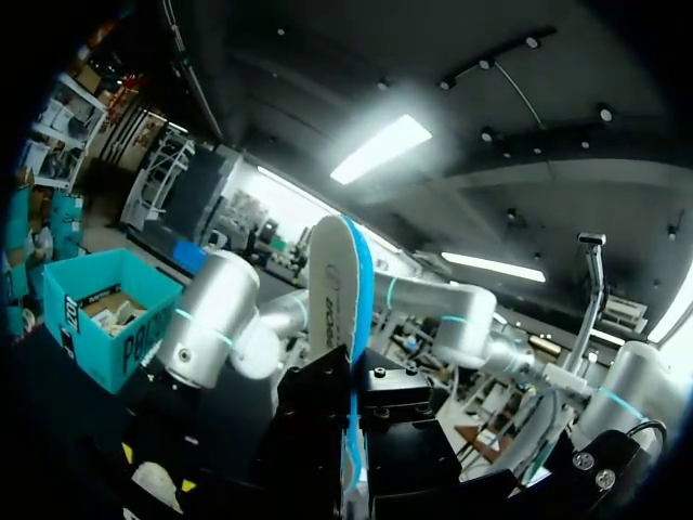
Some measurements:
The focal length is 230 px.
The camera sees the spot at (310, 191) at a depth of four hundred forty-one centimetres.
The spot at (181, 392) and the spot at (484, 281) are five hundred forty centimetres apart.
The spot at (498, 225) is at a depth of two hundred eighty-three centimetres.
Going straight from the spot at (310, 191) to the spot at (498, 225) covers three hundred fifty-one centimetres.
